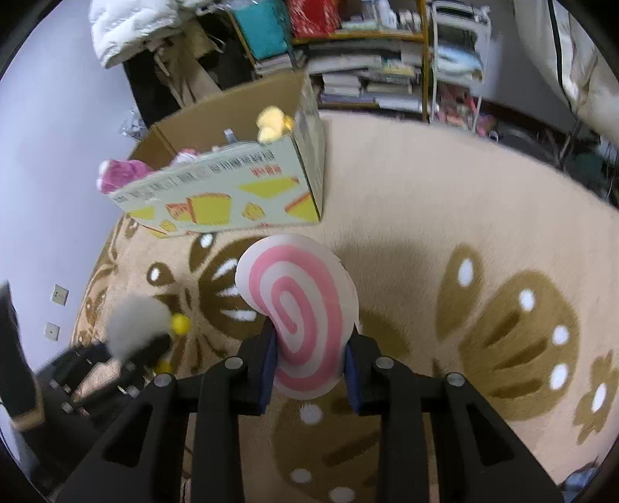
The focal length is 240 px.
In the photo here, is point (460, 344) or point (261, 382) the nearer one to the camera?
point (261, 382)

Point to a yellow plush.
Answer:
(272,122)

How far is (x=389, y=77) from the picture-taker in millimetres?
689

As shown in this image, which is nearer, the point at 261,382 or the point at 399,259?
the point at 261,382

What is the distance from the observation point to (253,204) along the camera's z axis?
0.740 ft

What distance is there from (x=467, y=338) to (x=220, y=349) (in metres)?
0.24

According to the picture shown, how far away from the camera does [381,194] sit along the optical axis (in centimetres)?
25.2

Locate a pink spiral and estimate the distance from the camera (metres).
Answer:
(298,308), 0.098 metres

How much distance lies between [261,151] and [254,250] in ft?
0.30

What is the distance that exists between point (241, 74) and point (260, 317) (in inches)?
44.37

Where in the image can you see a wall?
[47, 154]

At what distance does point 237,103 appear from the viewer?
0.25 metres

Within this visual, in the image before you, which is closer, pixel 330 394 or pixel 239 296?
pixel 330 394

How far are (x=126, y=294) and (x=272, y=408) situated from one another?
0.28m

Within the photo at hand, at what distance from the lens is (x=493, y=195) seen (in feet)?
0.71

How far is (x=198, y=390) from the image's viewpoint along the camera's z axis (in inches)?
2.57

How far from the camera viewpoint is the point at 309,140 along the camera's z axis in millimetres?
202

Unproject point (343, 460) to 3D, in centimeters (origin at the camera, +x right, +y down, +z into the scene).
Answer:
(3.1, 18.4, 15.6)

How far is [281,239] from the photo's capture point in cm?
11.0

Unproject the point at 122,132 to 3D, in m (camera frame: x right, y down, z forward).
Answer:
(-0.884, -0.591, 0.752)
